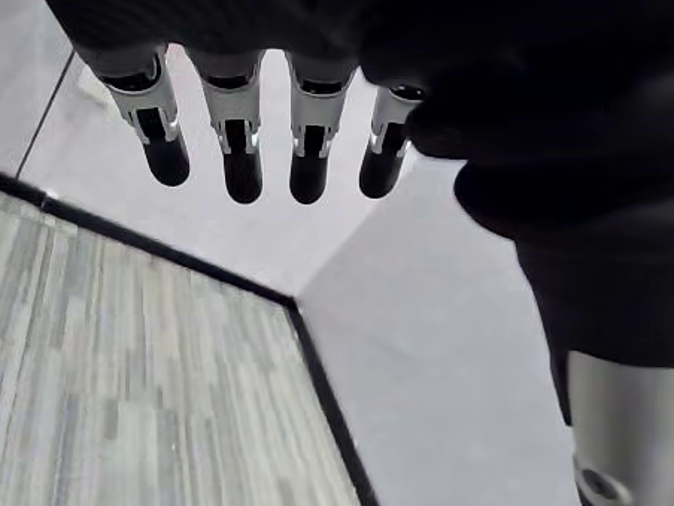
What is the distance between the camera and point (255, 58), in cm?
11.4 centimetres
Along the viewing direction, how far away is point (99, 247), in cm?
110.1 centimetres
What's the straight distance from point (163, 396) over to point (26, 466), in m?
0.272 metres
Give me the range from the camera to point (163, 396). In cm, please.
87.1 centimetres
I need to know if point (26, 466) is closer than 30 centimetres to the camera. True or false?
False
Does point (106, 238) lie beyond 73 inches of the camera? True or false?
False
